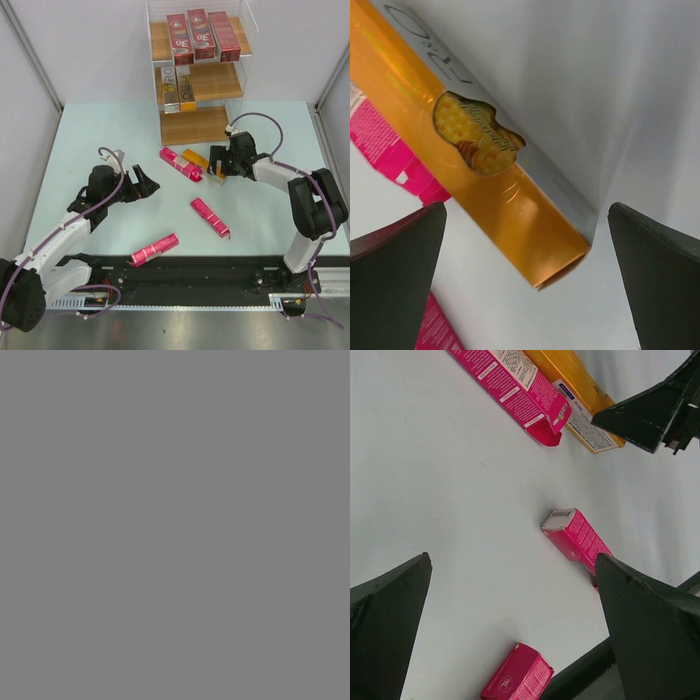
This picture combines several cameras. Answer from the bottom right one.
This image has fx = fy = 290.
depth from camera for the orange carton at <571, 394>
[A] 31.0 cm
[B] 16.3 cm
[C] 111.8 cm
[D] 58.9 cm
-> A
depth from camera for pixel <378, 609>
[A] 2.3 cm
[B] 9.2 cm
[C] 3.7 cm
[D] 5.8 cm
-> B
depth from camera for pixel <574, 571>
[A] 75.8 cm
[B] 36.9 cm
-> B
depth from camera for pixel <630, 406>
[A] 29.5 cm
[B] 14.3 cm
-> A
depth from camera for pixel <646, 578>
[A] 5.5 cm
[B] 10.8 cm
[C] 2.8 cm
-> B
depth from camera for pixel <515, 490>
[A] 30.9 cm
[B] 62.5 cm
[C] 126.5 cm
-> A
